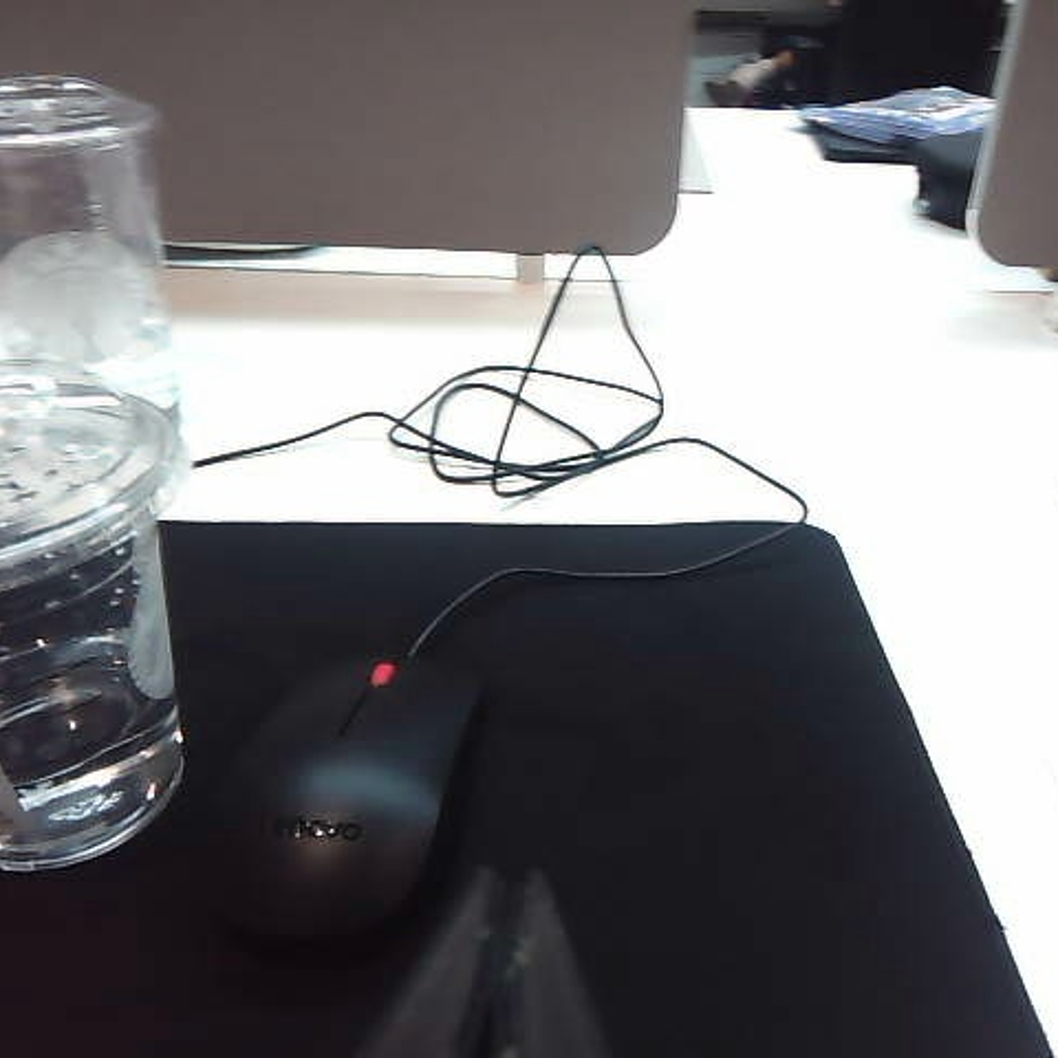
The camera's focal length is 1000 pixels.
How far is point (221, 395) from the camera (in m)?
0.53
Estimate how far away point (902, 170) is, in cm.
103.8
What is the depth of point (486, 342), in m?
0.60
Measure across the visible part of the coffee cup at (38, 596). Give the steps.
Physical size ~ 13.3 cm
Endpoints: (38, 362), (38, 867)
Size in the image = 867 - 362 = 505 px
